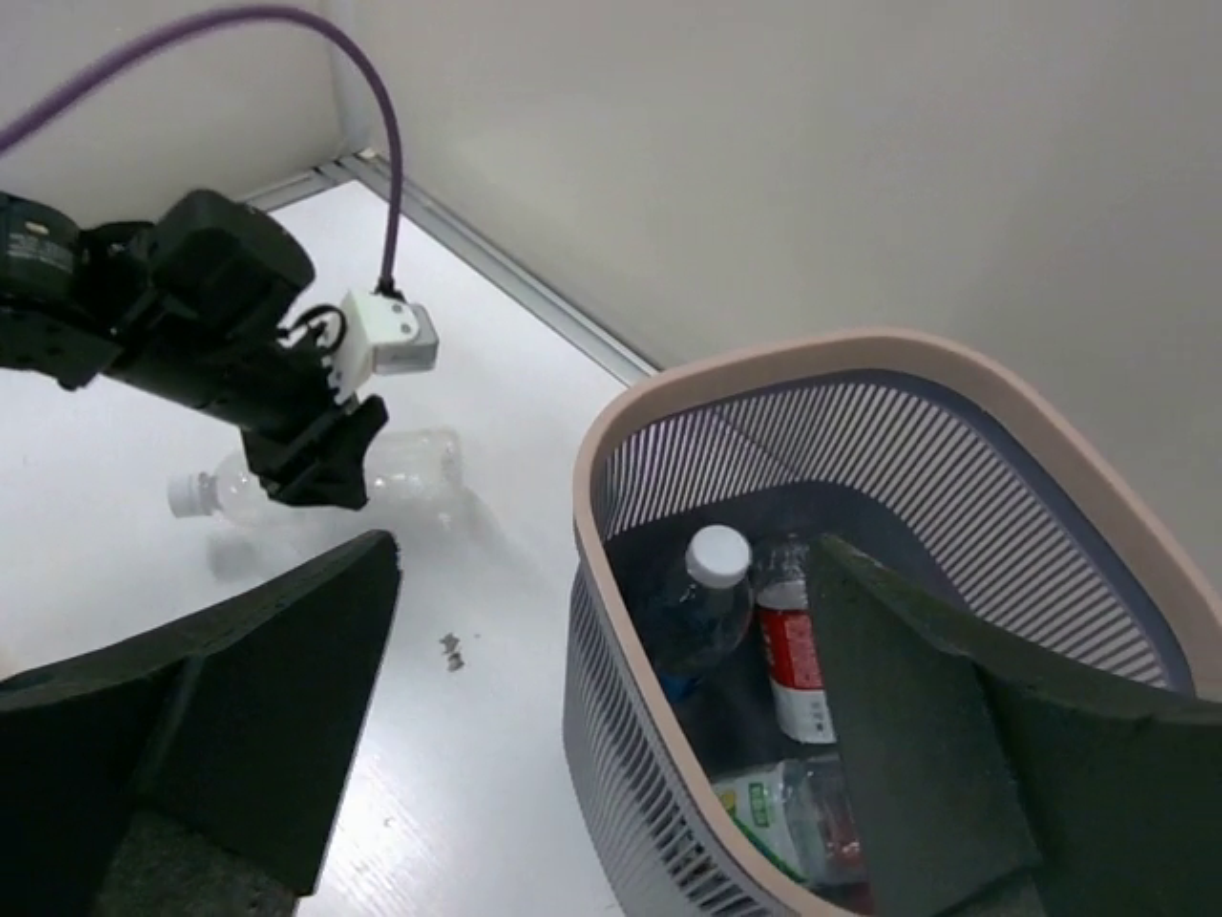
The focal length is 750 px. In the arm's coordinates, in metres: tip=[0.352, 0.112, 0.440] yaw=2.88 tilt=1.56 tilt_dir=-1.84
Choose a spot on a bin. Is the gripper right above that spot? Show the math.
Bin: at (892, 440)
Spot straight below the gripper: (507, 903)
Gap right in the picture ≈ 0.187 m
Gap up in the picture ≈ 0.199 m
Picture right, in the arm's axes = (cos(yaw), sin(yaw)) = (cos(2.88), sin(2.88)) = (-0.966, 0.259)
Picture up, in the arm's axes = (-sin(yaw), cos(yaw)) = (-0.259, -0.966)
Move = gap right · picture right + gap up · picture up = 0.187 · (-0.966, 0.259) + 0.199 · (-0.259, -0.966) = (-0.232, -0.144) m
New position = tip + move = (0.352, 0.112) + (-0.232, -0.144) = (0.120, -0.032) m
Length of the move = √((-0.232)² + (-0.144)²) = 0.273 m
Lined up (within 0.02 m)? 0.273 ≥ 0.02, so no
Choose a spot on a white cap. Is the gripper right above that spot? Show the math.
White cap: at (718, 553)
Spot straight below the gripper: (507, 903)
Gap right in the picture ≈ 0.086 m
Gap up in the picture ≈ 0.129 m
Picture right, in the arm's axes = (cos(yaw), sin(yaw)) = (cos(2.88), sin(2.88)) = (-0.966, 0.259)
Picture up, in the arm's axes = (-sin(yaw), cos(yaw)) = (-0.259, -0.966)
Move = gap right · picture right + gap up · picture up = 0.086 · (-0.966, 0.259) + 0.129 · (-0.259, -0.966) = (-0.116, -0.102) m
New position = tip + move = (0.352, 0.112) + (-0.116, -0.102) = (0.236, 0.010) m
Length of the move = √((-0.116)² + (-0.102)²) = 0.154 m
Lined up (within 0.02 m)? 0.154 ≥ 0.02, so no
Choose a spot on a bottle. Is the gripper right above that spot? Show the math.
Bottle: at (694, 621)
Spot straight below the gripper: (507, 903)
Gap right in the picture ≈ 0.080 m
Gap up in the picture ≈ 0.107 m
Picture right, in the arm's axes = (cos(yaw), sin(yaw)) = (cos(2.88), sin(2.88)) = (-0.966, 0.259)
Picture up, in the arm's axes = (-sin(yaw), cos(yaw)) = (-0.259, -0.966)
Move = gap right · picture right + gap up · picture up = 0.080 · (-0.966, 0.259) + 0.107 · (-0.259, -0.966) = (-0.105, -0.083) m
New position = tip + move = (0.352, 0.112) + (-0.105, -0.083) = (0.247, 0.029) m
Length of the move = √((-0.105)² + (-0.083)²) = 0.134 m
Lined up (within 0.02 m)? 0.134 ≥ 0.02, so no
